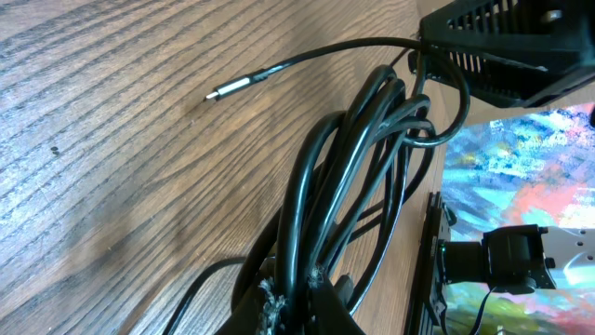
the depth at the spot at pixel (147, 196)? No need to be exact. Tell me briefly.
Answer:
Maybe 16 cm.
Range to the spot at pixel (564, 267)? No need to be exact. Tell me briefly.
Answer:
Roughly 36 cm from the viewpoint.
How far do you reckon the spot at pixel (234, 125) is from the spot at pixel (223, 234)? No need to be exact. Tell me briefly.
Answer:
approx 8 cm
